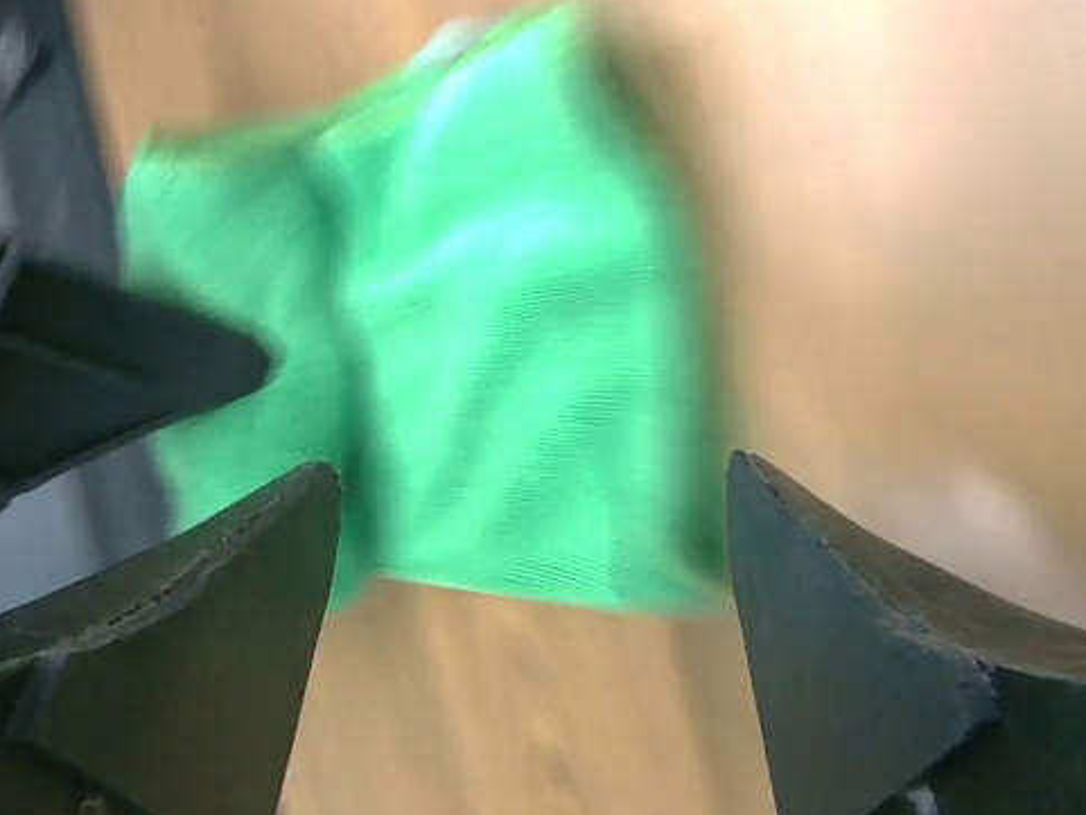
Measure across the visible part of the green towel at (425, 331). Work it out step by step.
True size ≈ 14.9 cm
Opposite edges: (377, 82), (477, 591)
Size in the image = sqrt((477 - 377)^2 + (591 - 82)^2) = 519 px
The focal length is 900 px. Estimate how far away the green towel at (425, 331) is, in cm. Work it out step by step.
Distance from the camera = focal length * true size / size in the image = 900 * 14.9 / 519 = 25.8 cm
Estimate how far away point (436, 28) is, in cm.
24.2
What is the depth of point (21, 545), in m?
0.58
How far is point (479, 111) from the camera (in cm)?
21.4
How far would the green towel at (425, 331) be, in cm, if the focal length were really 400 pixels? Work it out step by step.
Distance from the camera = focal length * true size / size in the image = 400 * 14.9 / 519 = 11.5 cm
